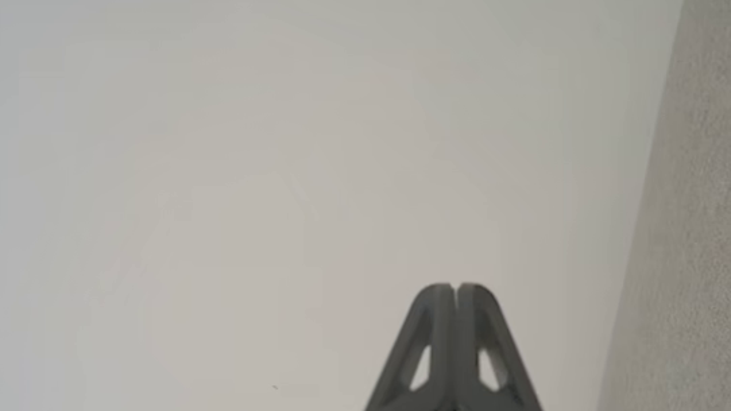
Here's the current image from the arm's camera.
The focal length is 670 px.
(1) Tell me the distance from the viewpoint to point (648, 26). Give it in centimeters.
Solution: 55.1 centimeters
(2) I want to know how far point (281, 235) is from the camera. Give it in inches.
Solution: 26.9 inches
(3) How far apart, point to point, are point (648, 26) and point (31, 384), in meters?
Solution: 0.763 meters
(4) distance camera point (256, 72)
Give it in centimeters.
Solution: 60.2 centimeters
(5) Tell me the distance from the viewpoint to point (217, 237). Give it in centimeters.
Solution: 68.8 centimeters
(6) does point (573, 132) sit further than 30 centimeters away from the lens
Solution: Yes
